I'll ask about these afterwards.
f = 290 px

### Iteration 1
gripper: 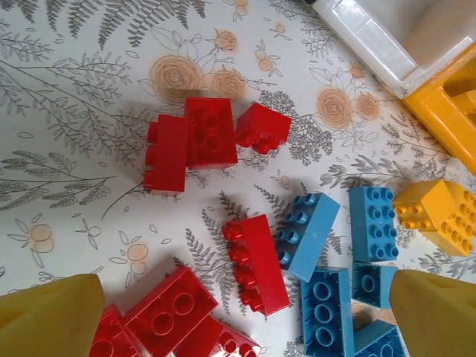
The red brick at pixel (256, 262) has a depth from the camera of 18.9 cm.
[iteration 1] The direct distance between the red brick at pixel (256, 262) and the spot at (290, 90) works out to 15.4 cm.

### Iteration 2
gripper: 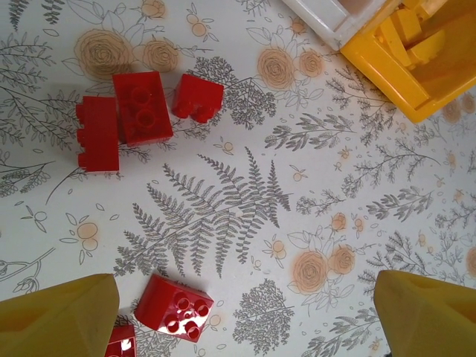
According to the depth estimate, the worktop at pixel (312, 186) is 28.1 cm from the camera.

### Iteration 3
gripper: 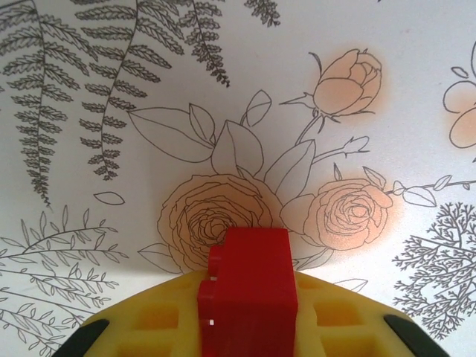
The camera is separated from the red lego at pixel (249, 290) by 6.8 cm.
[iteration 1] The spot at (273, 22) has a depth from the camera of 26.3 cm.
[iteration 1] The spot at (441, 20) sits 28.7 cm from the camera.
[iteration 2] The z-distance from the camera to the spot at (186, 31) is 24.1 cm.
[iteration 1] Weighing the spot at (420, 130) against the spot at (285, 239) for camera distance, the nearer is the spot at (285, 239).
